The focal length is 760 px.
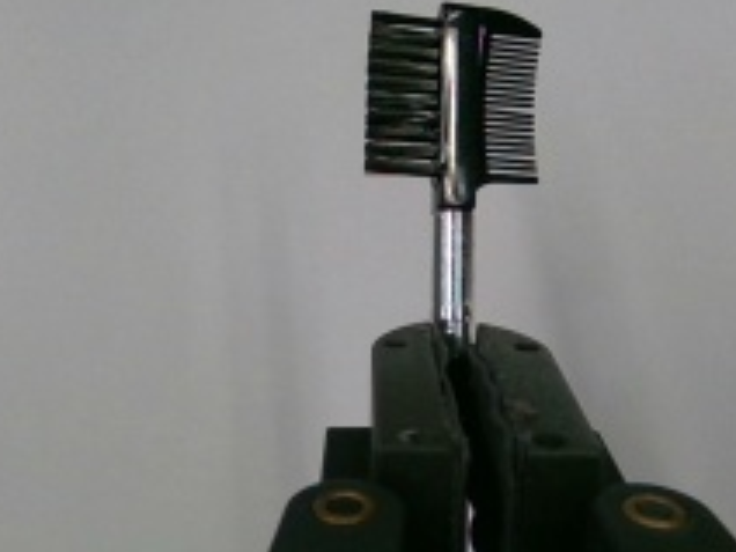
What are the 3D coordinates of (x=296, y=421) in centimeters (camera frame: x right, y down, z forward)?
(-1.8, 3.7, 18.8)

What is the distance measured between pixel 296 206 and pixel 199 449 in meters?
0.07

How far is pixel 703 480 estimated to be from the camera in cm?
17.8

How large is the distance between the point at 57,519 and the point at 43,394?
0.03 metres

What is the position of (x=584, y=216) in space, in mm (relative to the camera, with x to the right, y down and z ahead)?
(60, -16, 211)

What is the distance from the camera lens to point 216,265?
0.21m

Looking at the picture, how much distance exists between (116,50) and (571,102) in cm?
14.2

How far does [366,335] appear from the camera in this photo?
0.648ft

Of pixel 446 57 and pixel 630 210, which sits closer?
pixel 446 57

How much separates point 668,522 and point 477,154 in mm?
59

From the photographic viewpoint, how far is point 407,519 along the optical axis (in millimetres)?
75

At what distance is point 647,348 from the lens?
0.633 ft

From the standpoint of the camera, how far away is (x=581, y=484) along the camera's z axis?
0.235 ft

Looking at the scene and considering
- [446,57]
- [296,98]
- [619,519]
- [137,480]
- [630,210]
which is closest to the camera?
[619,519]

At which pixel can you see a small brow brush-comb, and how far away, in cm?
[453,98], 10.9 cm

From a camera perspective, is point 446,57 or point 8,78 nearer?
point 446,57

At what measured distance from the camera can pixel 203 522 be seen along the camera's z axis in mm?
178

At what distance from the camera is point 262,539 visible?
0.576 ft
